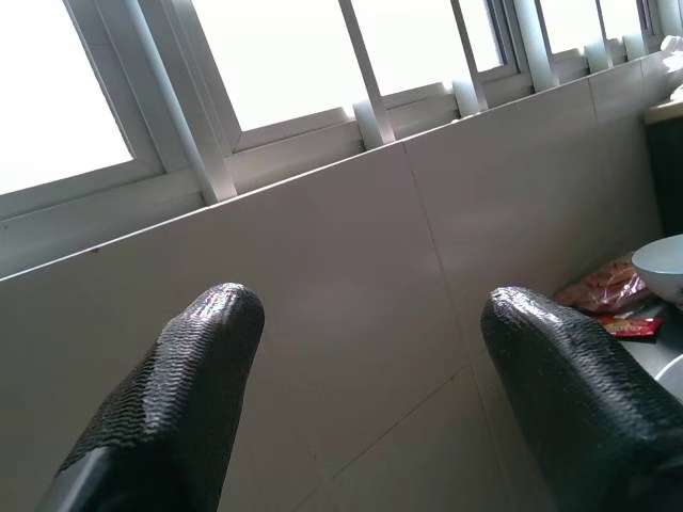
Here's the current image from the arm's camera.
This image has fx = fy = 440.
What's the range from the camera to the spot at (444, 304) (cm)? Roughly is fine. It's roughly 44 cm from the lens.
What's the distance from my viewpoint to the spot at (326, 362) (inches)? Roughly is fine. It's about 14 in away.
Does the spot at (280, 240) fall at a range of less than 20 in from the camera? yes
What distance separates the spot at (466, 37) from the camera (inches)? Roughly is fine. Close to 22 in.
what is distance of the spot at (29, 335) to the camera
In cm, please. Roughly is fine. 24 cm, roughly.
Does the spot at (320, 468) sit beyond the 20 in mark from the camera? no
